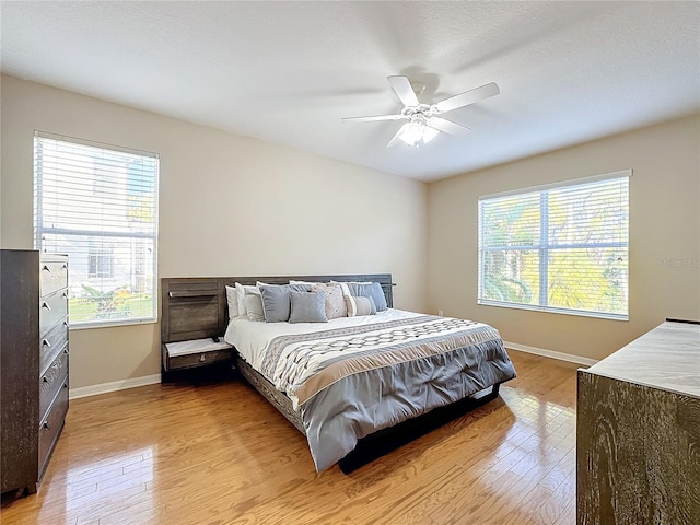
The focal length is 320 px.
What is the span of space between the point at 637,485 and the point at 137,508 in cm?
208

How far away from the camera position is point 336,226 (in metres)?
4.62

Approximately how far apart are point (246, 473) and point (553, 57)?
11.1ft

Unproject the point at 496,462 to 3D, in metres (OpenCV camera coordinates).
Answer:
(0.91, 1.24, 2.02)

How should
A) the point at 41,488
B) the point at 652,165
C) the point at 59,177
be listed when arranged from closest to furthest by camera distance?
the point at 41,488, the point at 59,177, the point at 652,165

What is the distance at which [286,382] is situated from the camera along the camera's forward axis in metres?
2.18

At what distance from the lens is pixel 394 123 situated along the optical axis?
337 cm

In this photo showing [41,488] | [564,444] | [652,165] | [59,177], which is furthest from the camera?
[652,165]

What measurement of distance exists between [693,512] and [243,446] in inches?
85.3

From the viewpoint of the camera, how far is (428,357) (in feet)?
7.75

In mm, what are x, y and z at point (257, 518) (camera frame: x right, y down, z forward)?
(-442, 1227, 1550)

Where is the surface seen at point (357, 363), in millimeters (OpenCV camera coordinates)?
(45, 638, 2043)

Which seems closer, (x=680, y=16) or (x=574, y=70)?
(x=680, y=16)

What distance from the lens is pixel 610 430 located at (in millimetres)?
946

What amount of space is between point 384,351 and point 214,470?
1244mm

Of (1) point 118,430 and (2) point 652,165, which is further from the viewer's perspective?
(2) point 652,165

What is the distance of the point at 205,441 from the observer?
2.23 meters

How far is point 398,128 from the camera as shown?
11.5 feet

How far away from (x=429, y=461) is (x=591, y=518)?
1.17 meters

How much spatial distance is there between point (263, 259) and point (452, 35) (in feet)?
9.58

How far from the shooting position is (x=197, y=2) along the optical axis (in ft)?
6.02

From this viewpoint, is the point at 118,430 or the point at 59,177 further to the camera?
the point at 59,177

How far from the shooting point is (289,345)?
2.44 m
